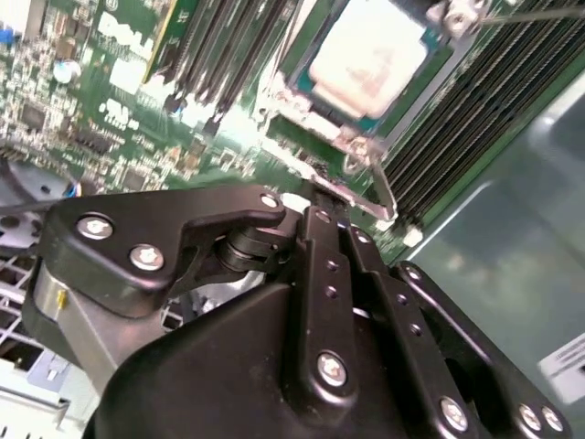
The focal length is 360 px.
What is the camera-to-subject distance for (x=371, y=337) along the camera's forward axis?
0.086 meters

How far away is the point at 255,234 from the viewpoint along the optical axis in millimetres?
113

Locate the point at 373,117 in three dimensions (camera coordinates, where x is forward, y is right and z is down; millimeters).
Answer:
(178, 40, -49)

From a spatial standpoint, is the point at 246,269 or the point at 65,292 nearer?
the point at 65,292

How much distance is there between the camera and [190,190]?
0.100m

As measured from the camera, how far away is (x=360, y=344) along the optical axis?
8.2cm

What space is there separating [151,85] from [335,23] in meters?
0.085

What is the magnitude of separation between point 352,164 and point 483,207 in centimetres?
7.3

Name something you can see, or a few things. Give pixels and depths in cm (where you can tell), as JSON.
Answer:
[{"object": "thin metal lever", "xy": [384, 187]}, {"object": "cpu cover", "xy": [287, 103], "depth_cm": 17.8}]

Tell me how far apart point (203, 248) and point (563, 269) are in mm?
135

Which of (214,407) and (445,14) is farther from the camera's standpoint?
(445,14)

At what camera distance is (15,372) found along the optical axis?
18.1 cm

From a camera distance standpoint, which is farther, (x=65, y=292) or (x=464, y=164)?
(x=464, y=164)

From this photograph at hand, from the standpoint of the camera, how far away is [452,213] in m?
0.208

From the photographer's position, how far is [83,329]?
67mm

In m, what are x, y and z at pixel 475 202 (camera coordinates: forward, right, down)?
(0.198, 0.101, -0.008)

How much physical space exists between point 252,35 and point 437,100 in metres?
0.094

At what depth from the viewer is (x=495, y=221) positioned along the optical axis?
17.9cm
